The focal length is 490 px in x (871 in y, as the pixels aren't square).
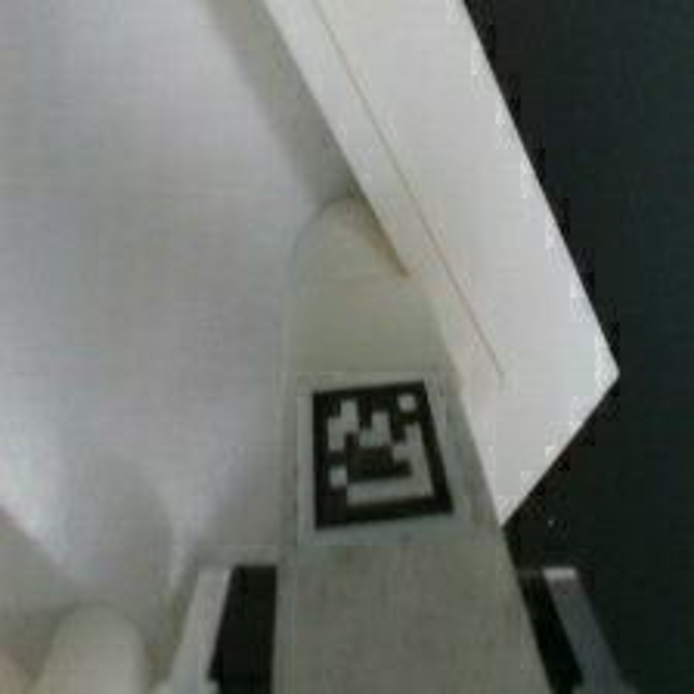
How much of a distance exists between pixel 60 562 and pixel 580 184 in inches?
6.71

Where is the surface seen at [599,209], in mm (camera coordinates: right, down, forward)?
(69, -21, 138)

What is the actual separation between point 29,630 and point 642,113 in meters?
0.208

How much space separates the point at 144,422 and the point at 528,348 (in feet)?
0.354

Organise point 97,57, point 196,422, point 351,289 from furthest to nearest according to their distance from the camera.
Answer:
point 196,422 → point 97,57 → point 351,289

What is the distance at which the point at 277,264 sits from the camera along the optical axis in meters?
0.134

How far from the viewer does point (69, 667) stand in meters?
0.154

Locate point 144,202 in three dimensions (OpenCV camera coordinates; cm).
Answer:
(-5.4, -2.0, 12.8)

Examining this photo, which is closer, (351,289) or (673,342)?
(351,289)

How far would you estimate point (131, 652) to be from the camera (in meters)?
0.163

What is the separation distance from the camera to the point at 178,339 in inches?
5.46

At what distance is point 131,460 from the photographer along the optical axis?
5.85 inches

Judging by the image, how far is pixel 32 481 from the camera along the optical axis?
149mm

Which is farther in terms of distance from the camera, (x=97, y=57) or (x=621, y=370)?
(x=621, y=370)

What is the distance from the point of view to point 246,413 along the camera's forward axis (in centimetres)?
14.6

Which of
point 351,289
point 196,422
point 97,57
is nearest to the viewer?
point 351,289

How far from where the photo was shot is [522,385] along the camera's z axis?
4.63 inches

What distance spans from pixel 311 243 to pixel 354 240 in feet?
0.062

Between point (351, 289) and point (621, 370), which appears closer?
point (351, 289)

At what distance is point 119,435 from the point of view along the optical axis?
14.6 cm

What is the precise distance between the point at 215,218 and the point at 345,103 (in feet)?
0.157

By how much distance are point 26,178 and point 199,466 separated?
63 millimetres

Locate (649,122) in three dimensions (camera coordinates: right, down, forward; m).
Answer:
(0.080, -0.033, 0.132)
